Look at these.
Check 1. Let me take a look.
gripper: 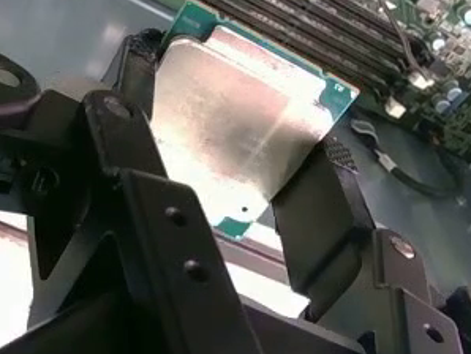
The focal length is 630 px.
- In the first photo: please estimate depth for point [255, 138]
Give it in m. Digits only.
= 0.150
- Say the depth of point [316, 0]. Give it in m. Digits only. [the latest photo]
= 0.310
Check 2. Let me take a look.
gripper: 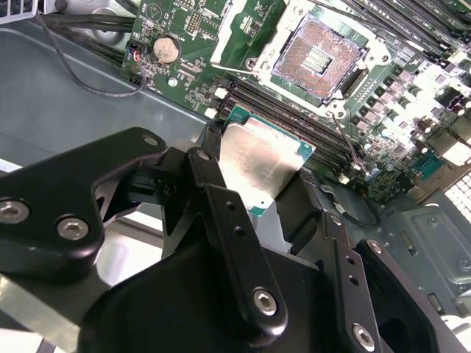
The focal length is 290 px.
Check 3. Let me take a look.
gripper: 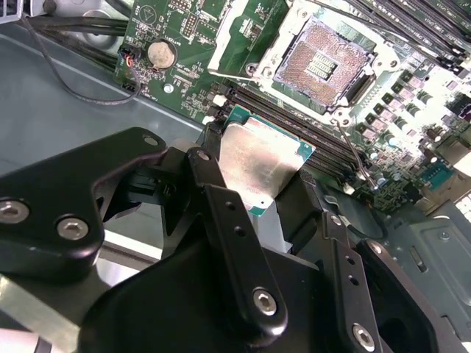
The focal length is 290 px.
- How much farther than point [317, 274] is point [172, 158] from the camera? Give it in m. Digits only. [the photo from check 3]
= 0.022
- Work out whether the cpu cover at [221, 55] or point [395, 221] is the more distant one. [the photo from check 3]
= point [395, 221]
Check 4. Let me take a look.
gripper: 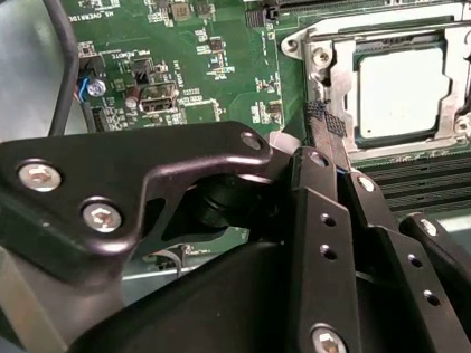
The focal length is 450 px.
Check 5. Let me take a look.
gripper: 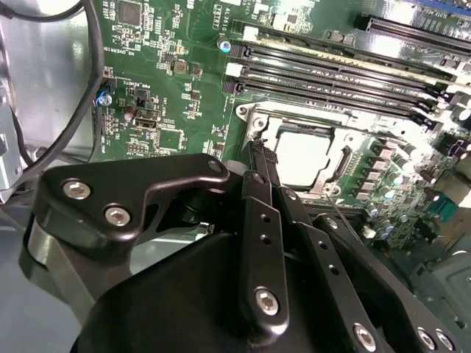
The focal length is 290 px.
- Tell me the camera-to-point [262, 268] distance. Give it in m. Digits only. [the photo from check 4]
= 0.087
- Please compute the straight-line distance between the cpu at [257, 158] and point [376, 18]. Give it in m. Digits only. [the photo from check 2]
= 0.161
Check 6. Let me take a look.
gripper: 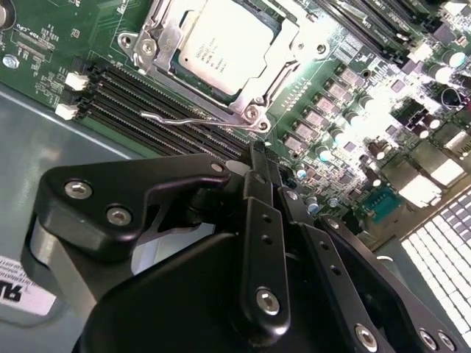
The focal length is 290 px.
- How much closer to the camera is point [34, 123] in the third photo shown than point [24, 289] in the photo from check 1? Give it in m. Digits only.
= 0.249
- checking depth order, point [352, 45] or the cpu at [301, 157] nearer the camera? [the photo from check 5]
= point [352, 45]
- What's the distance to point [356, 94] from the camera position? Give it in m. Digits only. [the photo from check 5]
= 0.196
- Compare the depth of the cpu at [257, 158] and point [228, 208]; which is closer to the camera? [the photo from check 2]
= point [228, 208]
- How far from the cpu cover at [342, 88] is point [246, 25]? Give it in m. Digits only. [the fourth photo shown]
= 0.056
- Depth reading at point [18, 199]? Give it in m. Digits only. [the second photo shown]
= 0.064
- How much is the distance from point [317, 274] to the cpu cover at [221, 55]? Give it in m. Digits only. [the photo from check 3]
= 0.184
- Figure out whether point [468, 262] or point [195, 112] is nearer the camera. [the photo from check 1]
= point [195, 112]
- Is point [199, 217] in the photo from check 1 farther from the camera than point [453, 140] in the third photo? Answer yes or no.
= no
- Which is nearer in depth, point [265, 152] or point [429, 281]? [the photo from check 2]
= point [265, 152]
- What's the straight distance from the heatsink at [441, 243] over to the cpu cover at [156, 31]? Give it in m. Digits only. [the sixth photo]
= 0.205
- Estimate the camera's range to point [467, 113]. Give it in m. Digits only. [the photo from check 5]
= 0.208
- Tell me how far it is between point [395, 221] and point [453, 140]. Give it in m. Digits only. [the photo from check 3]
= 0.088
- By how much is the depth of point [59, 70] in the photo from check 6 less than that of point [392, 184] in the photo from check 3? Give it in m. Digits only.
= 0.119
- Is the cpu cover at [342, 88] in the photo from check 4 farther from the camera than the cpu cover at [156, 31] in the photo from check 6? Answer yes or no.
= yes
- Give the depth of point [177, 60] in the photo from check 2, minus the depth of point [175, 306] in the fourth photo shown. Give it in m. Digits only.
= 0.170
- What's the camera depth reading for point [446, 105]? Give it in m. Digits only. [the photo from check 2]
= 0.256
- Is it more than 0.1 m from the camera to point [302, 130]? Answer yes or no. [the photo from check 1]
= yes
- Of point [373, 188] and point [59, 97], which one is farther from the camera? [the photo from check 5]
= point [373, 188]
